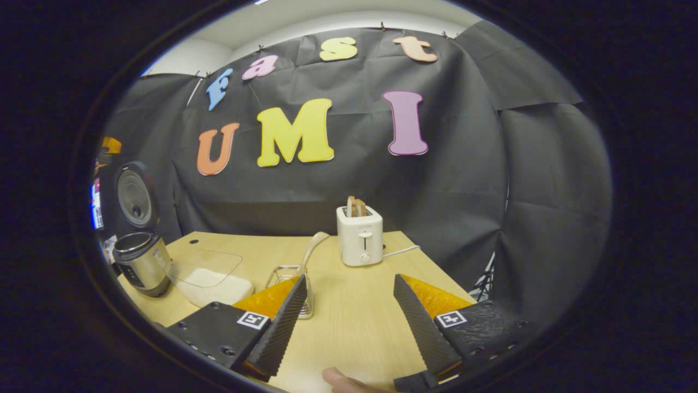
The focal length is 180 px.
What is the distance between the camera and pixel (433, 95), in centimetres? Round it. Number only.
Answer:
54
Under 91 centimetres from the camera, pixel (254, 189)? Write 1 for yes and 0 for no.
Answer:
1
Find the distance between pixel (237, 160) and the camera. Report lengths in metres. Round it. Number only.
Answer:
0.68
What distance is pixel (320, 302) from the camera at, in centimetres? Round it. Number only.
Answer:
32
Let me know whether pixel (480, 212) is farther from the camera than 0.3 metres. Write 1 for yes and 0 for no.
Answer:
1
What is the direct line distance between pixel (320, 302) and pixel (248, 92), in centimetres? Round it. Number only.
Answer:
108
